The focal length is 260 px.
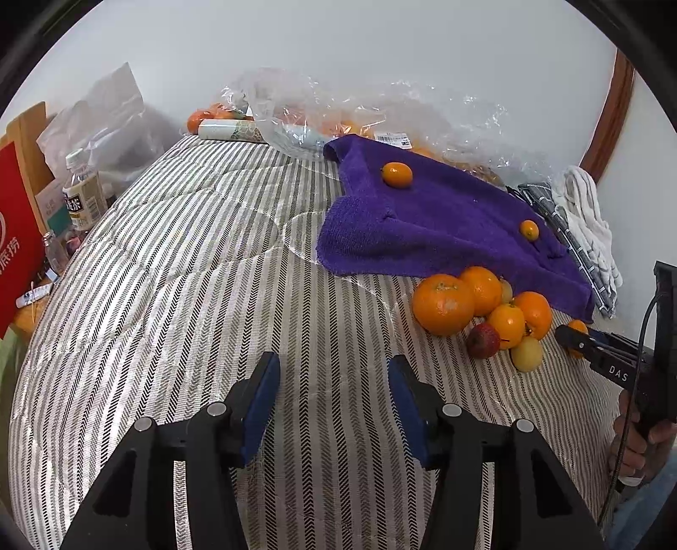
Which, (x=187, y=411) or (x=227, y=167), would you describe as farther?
(x=227, y=167)

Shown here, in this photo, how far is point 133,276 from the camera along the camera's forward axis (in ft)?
0.430

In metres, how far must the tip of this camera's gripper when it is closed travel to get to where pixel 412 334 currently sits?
0.055

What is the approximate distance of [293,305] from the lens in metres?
0.148

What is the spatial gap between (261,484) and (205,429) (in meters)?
0.044

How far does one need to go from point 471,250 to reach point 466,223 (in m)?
0.124

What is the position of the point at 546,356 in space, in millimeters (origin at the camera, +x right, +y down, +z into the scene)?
(192, 57, 172)

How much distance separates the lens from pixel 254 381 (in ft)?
0.304

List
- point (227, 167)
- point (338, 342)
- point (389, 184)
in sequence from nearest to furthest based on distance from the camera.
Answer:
1. point (338, 342)
2. point (227, 167)
3. point (389, 184)

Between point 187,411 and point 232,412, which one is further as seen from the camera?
point 187,411

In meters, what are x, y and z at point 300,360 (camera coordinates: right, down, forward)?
(-0.017, 0.034, 0.128)

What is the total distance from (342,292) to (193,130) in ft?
1.112

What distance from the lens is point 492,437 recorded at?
0.061 m

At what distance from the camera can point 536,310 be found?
15.5cm

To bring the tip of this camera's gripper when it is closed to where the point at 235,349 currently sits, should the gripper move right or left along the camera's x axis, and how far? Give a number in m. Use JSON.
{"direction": "left", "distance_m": 0.049}

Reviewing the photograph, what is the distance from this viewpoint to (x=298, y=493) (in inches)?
3.32

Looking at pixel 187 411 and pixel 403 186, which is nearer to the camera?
pixel 187 411

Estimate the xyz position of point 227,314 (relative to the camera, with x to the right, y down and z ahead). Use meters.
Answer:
(-0.059, 0.011, 0.134)

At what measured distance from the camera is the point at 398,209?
0.808 ft

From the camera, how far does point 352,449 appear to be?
0.103m

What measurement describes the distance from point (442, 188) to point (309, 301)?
0.917 feet

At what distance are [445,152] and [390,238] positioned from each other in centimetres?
32.6

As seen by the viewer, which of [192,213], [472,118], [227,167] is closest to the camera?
[192,213]

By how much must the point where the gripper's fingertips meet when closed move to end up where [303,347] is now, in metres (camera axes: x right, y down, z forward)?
(-0.016, -0.007, 0.003)

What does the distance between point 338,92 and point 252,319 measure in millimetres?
413

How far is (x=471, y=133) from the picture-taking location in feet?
1.189

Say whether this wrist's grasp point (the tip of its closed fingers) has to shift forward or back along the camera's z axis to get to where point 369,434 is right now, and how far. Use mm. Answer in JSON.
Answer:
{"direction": "back", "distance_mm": 21}
